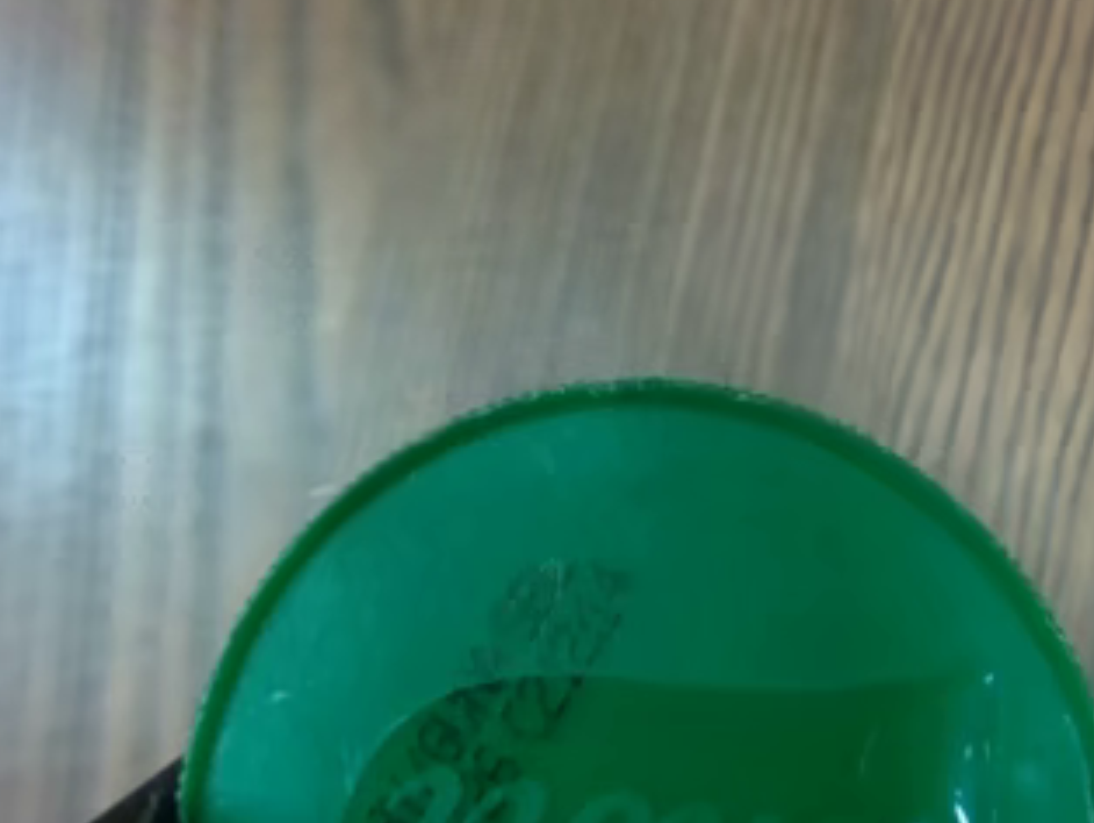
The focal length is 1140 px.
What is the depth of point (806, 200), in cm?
21.8
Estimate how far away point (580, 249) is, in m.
0.219
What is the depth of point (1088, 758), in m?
0.073
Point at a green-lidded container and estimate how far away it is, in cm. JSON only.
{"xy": [649, 754], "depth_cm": 7.4}
